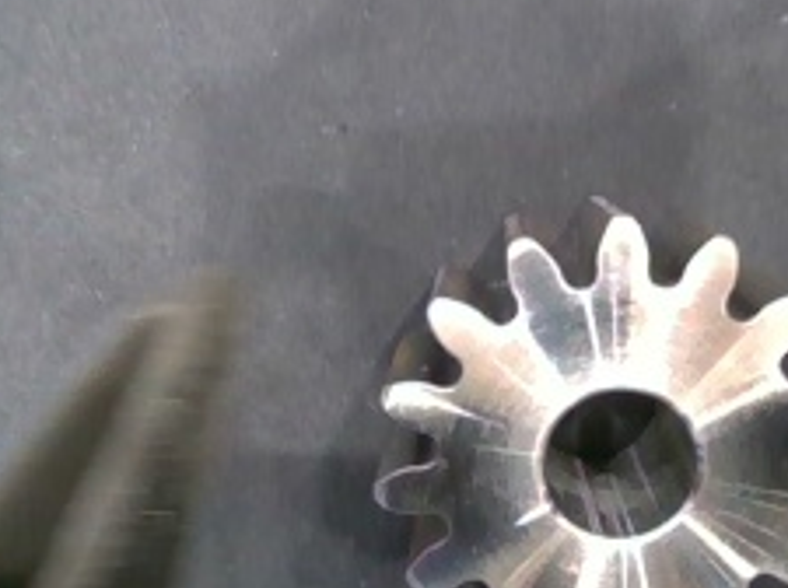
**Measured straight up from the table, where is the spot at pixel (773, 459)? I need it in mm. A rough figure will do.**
Its height is 31 millimetres.

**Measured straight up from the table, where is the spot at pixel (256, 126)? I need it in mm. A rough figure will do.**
It's 0 millimetres up.

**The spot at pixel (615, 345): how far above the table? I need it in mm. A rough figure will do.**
Its height is 31 millimetres.

